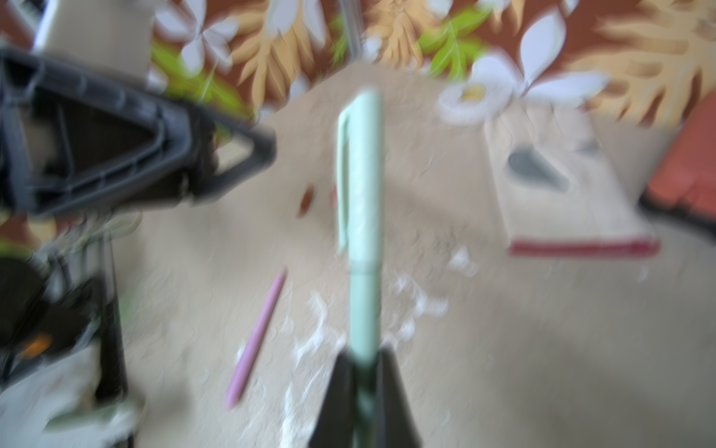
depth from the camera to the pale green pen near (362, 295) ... 9 centimeters.
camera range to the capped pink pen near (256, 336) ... 28 centimeters.
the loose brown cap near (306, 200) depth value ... 40 centimeters.
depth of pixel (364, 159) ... 9 centimeters.
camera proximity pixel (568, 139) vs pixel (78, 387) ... Pixel (78, 387).
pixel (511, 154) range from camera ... 35 centimeters.
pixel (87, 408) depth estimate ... 24 centimeters.
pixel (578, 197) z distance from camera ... 29 centimeters.
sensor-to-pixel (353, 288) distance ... 9 centimeters.
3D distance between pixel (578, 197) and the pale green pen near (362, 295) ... 33 centimeters.
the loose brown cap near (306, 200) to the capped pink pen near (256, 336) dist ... 19 centimeters.
